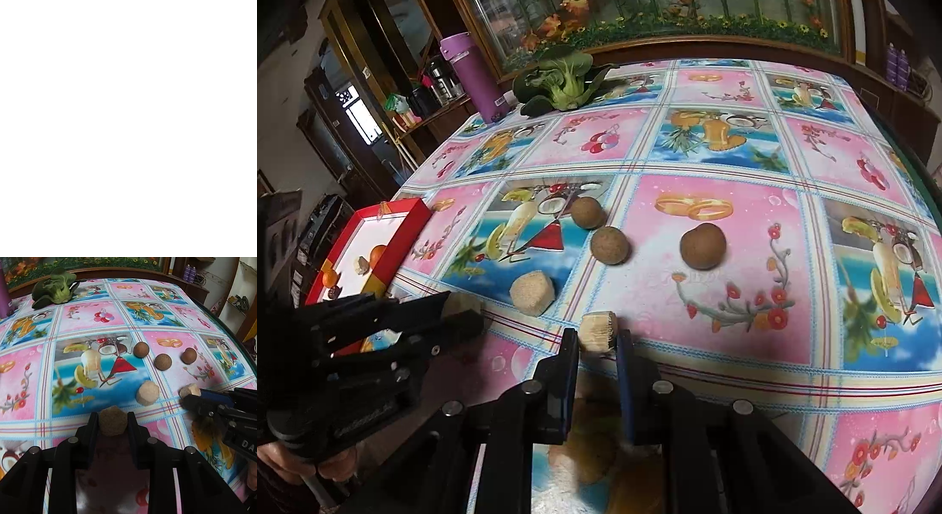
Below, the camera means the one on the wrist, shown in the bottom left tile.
gripper aperture needed for the tan faceted fruit block @ <112, 421>? Maybe 2.5 centimetres.
Q: distance between the tan faceted fruit block @ <112, 421> and the green leafy vegetable @ <56, 290>? About 31.1 centimetres, straight-line.
